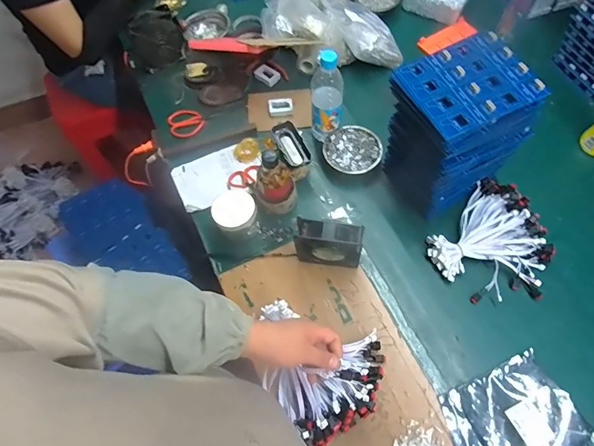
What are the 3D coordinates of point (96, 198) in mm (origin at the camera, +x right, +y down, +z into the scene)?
(-533, -64, 1025)

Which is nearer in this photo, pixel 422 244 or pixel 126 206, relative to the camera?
pixel 422 244

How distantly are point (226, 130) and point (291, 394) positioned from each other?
23.65 inches

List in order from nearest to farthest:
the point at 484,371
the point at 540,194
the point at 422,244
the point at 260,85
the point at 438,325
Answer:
the point at 484,371, the point at 438,325, the point at 422,244, the point at 540,194, the point at 260,85

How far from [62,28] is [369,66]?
751 millimetres

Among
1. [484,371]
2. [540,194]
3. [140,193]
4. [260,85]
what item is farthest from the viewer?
[140,193]

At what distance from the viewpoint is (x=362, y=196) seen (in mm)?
802

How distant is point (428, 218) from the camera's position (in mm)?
725

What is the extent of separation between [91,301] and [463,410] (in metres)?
0.564

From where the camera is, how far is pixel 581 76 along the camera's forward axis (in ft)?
2.677

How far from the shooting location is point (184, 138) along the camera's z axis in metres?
0.876

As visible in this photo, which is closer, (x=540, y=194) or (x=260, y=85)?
(x=540, y=194)

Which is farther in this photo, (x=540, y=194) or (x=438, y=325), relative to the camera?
(x=540, y=194)

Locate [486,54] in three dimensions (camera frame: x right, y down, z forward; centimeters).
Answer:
(31.4, -27.7, 56.6)

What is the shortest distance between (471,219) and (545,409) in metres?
0.351

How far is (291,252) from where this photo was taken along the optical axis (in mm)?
720

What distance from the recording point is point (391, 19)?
3.316 ft

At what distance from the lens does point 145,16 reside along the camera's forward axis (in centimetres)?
91.6

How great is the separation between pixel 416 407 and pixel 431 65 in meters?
0.569

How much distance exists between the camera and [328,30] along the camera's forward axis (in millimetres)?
866

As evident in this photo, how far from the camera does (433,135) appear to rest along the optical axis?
54.2cm

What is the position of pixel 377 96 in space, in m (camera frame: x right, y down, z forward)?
(0.228, -0.348, 0.973)

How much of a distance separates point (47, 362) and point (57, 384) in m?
0.020
